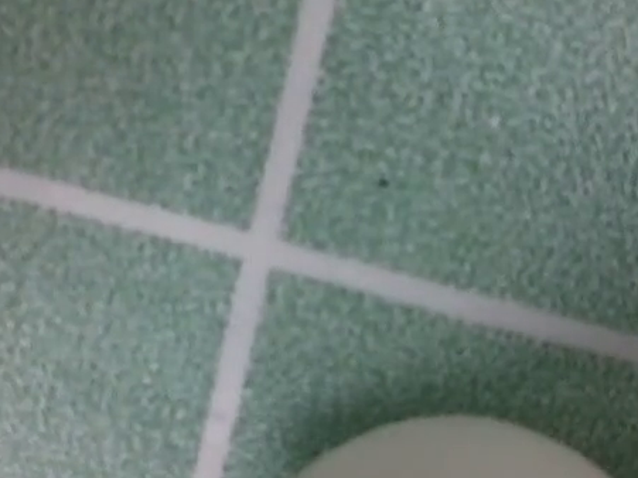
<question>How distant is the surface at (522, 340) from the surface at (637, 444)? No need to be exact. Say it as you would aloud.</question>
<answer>two centimetres</answer>
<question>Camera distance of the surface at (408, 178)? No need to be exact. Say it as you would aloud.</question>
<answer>thirteen centimetres</answer>
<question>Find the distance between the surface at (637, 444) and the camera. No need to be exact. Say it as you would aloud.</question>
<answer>thirteen centimetres</answer>
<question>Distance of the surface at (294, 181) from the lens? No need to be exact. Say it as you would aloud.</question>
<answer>thirteen centimetres</answer>
